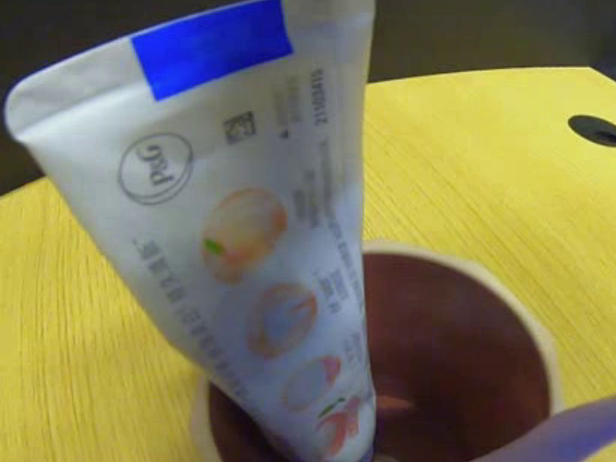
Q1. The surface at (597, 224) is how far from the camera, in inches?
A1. 10.6

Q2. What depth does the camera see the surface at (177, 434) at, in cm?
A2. 18.6

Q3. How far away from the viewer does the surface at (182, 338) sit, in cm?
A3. 7.4

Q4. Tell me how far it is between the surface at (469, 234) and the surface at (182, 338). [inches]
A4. 8.8

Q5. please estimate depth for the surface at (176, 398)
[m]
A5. 0.199

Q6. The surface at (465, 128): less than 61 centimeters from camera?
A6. Yes

